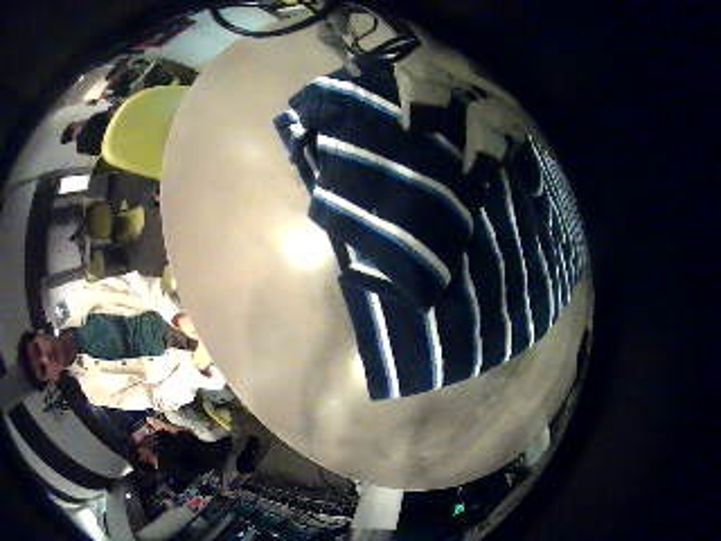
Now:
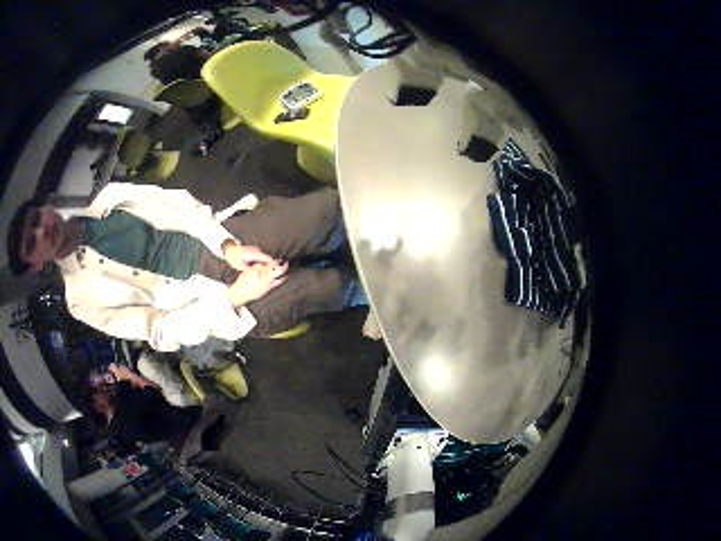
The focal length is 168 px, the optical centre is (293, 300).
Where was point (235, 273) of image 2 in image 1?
[194, 341]
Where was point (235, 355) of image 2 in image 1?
hidden
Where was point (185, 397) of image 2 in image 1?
[215, 432]
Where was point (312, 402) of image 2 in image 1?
hidden
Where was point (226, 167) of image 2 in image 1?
hidden
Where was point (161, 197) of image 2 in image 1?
[120, 288]
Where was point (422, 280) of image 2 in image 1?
[273, 387]
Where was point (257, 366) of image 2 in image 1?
hidden
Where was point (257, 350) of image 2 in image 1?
hidden
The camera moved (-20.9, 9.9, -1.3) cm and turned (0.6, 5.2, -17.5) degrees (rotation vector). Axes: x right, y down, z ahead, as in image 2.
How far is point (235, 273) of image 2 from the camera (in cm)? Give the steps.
In image 1: (194, 341)
Lens distortion: too large to triangulate
Depth by eye ~ 45.7 cm
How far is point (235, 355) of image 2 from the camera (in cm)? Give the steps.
In image 1: hidden, so can't triangulate
Depth by eye ~ 130.2 cm
